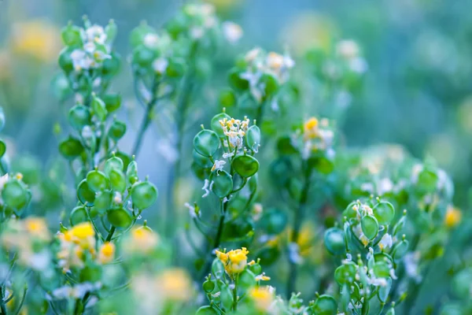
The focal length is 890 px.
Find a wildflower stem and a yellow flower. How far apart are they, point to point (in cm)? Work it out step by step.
Wildflower stem: pixel (297, 229), depth ≈ 13.4 cm
Yellow flower: pixel (36, 40), depth ≈ 16.9 cm
Gap in the image plane ≈ 5.8 cm
Depth gap = 16.9 − 13.4 = 3.5 cm
Straight-line distance = √(gap in the image plane² + depth gap²) = √(5.8² + 3.5²) = 6.8 cm
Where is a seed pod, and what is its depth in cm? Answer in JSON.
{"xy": [143, 194], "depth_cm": 11.1}
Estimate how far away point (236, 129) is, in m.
0.12
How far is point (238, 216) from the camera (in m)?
0.12
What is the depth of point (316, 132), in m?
0.13
